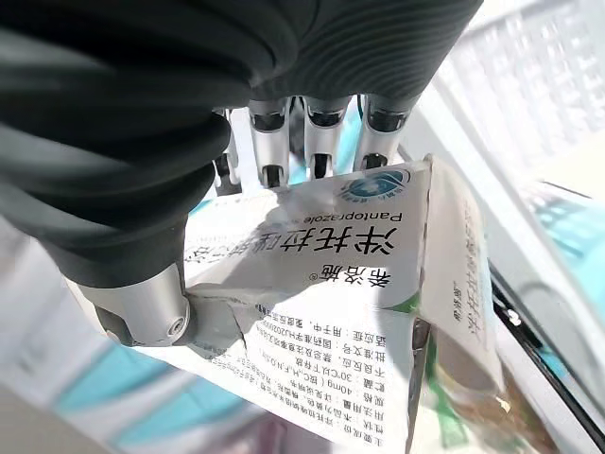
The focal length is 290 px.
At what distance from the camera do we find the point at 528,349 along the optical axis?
0.24 metres

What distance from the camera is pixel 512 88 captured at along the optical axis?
0.23 m

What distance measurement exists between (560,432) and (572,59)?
1.065ft

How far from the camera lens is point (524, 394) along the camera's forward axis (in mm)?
259

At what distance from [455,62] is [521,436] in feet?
1.11

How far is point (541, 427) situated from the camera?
271 mm

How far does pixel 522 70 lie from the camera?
225 mm

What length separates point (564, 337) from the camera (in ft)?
0.80

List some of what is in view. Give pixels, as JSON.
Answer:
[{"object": "white medicine box", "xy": [340, 312]}]

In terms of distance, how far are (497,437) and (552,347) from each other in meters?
0.11

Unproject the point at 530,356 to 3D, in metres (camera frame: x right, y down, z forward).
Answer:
(0.195, 0.107, 0.247)

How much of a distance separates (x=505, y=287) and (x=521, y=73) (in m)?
0.17

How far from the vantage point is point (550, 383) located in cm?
25.4

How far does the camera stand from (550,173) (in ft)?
0.84

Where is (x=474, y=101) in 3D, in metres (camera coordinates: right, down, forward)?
(0.142, -0.103, 0.238)
